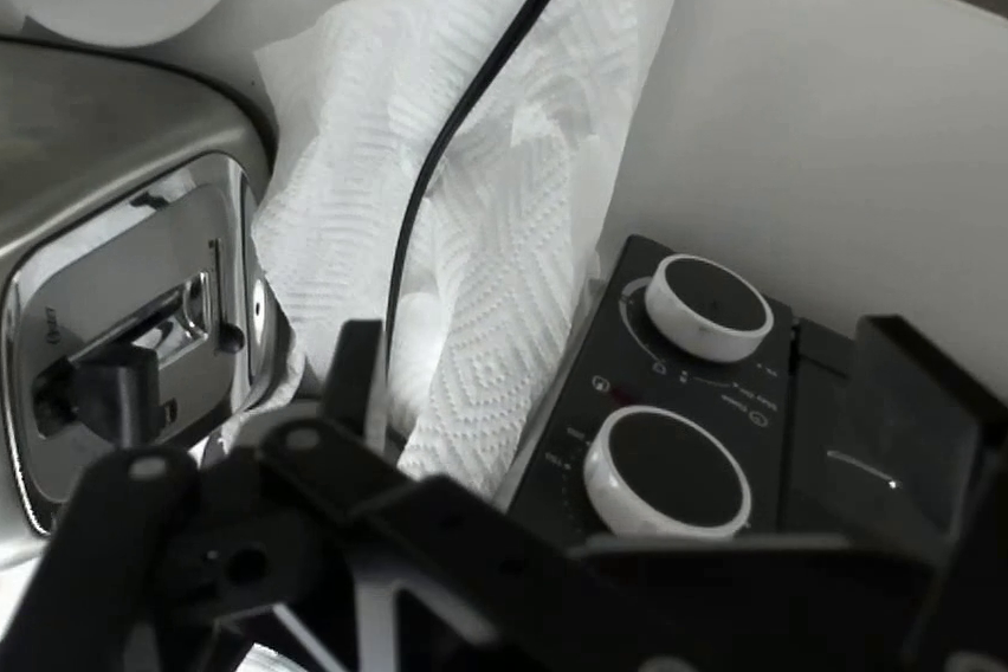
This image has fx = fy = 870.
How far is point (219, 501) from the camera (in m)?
0.111
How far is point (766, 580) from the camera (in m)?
0.091
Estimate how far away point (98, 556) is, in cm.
9.2
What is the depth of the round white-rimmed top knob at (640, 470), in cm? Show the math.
Physical size ≈ 4.4 cm
Endpoints: (582, 468), (744, 475)
Size in pixels = √((744 − 582)² + (475 − 468)²) = 162 px
Distance = focal length × physical size / size in pixels = 870 × 4.4 / 162 = 23.6 cm
